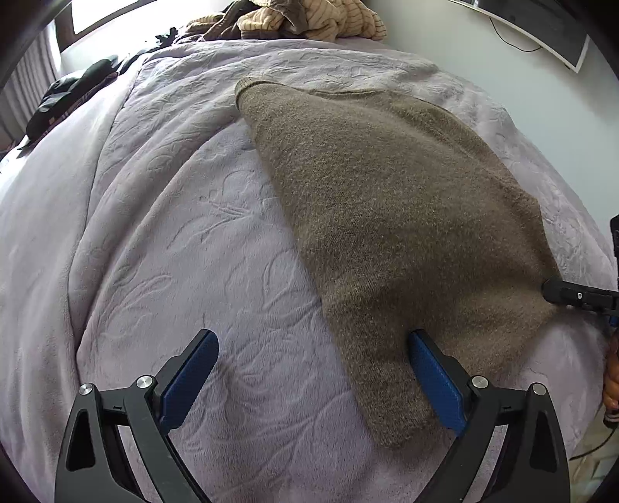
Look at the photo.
Report the point-to-point distance between the point at (298, 311) and the point at (456, 230). I need it in centimeters.
Answer:
10.2 centimeters
Tell me how far it is between the point at (129, 312) and the point at (157, 439). I need it in centimeters.
Answer:
11.7 centimeters
Report the depth value at the point at (275, 460). I need it in centimeters.
Answer:
9.1 centimeters
What's the as-the-crow-flies distance from the point at (334, 193) to the point at (275, 460) in centimeters?
Answer:
14.5 centimeters
camera to the point at (157, 439) distance pls
I need it in centimeters.
Answer:
3.9 centimeters
Please report the distance between the lens and the point at (106, 273). I need it in centimeters.
Answer:
13.3 centimeters
How far is the point at (456, 230) from where the picture was taken in centimeters?
Answer:
11.8 centimeters
